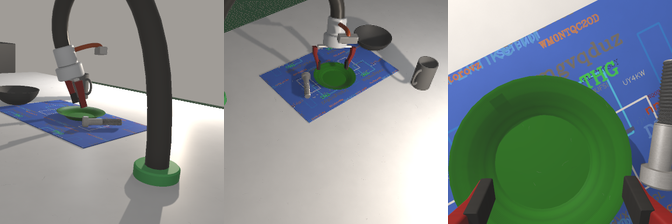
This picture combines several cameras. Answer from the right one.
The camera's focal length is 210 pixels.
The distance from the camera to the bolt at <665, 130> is 0.185 meters.
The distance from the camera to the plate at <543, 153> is 0.193 meters.
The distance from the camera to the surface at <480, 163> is 0.182 meters.
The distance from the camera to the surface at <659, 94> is 0.196 meters.
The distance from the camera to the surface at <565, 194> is 0.197 meters.
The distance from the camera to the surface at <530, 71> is 0.193 meters.
